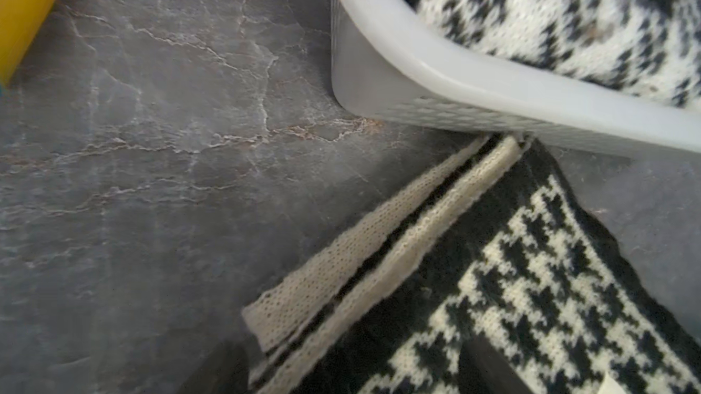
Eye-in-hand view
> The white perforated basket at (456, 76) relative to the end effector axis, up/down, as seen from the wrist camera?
up: 66 millimeters
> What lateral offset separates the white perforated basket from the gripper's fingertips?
right: 26 millimeters
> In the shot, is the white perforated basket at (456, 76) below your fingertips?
no
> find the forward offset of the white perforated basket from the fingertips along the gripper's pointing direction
20 millimeters
